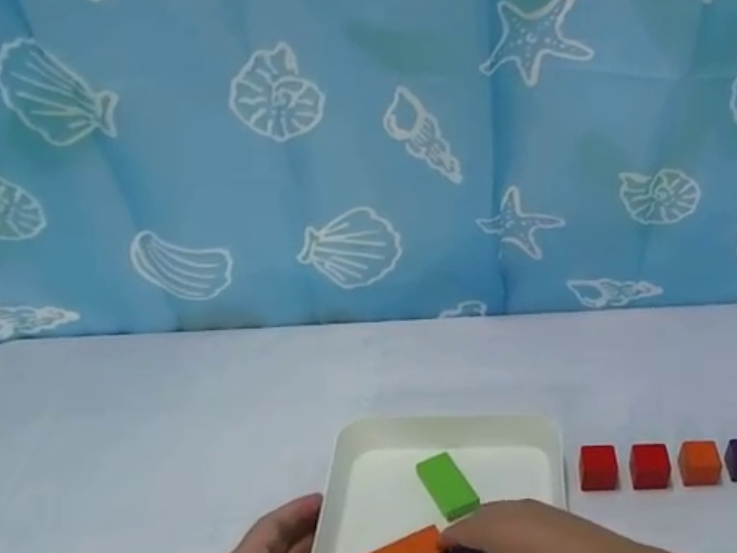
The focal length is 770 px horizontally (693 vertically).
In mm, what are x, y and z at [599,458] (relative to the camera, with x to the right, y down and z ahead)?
(192, 173, 632)

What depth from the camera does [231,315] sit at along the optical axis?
84.6 cm

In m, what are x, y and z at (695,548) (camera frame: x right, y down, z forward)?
(0.249, 0.237, 0.560)

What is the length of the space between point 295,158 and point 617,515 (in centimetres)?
43.8

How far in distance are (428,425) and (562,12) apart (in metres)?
0.41

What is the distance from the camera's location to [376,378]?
0.76m

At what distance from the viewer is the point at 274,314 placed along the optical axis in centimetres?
84.4

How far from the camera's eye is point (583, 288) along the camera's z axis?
806mm

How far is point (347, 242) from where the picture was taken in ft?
2.57

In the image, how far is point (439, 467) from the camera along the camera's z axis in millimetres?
657

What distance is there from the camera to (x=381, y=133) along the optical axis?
0.70m

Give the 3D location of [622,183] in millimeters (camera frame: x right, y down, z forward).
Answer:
(235, -98, 703)

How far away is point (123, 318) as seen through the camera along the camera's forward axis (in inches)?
33.90

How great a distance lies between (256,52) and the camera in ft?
2.17
